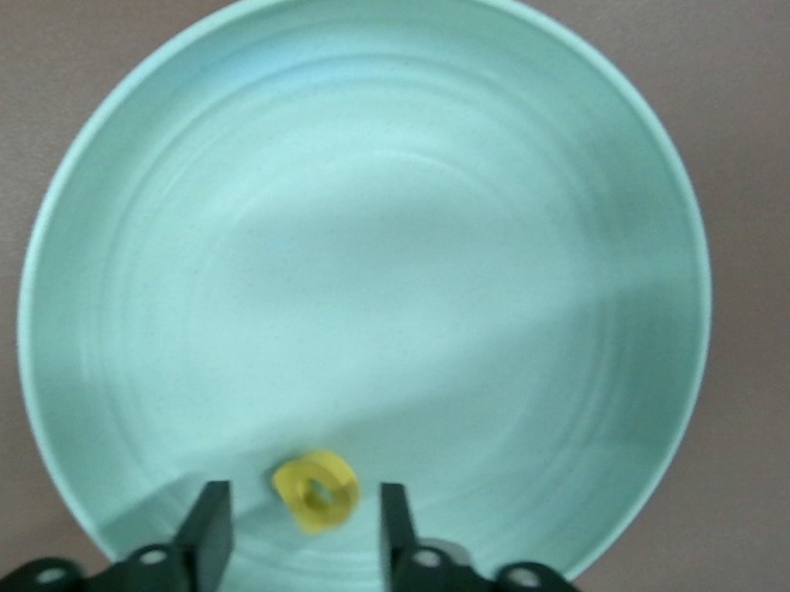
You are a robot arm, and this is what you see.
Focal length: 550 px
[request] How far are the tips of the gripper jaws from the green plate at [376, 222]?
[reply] 9.2 cm
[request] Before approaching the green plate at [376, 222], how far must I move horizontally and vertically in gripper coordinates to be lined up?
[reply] right: 2.1 cm, up: 8.8 cm
